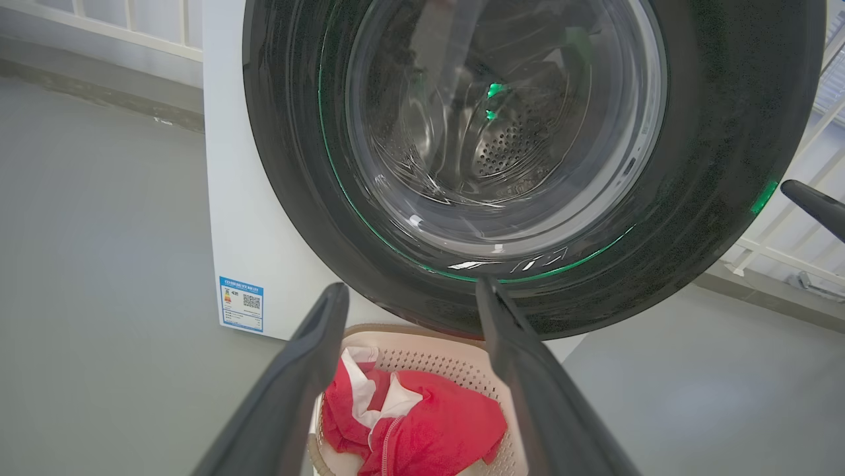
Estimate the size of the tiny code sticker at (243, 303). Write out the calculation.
Physical size ≈ 6.6 cm
Edge pixels: (221, 303), (263, 304)
Size in the image = √((263 − 221)² + (304 − 303)²) = 42 px
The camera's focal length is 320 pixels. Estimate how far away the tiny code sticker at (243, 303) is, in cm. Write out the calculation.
Depth = focal length × physical size / size in the image = 320 × 6.6 / 42 = 50.3 cm
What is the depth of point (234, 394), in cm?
44.0
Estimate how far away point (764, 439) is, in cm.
66.5
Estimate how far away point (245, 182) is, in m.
0.37
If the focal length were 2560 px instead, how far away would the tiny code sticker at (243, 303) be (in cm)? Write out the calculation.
Depth = focal length × physical size / size in the image = 2560 × 6.6 / 42 = 402.3 cm
